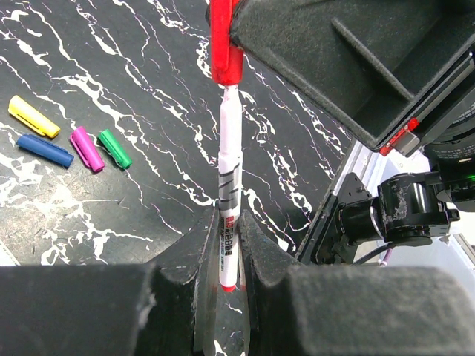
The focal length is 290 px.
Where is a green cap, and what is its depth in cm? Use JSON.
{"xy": [122, 159], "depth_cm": 27.8}
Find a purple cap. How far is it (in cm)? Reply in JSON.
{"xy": [82, 142], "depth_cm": 26.0}
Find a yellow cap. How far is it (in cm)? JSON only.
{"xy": [20, 109], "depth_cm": 24.0}
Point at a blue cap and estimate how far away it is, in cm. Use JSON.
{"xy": [30, 142], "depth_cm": 23.6}
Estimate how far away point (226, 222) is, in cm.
13.6
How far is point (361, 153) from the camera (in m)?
0.56
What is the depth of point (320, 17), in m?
0.09
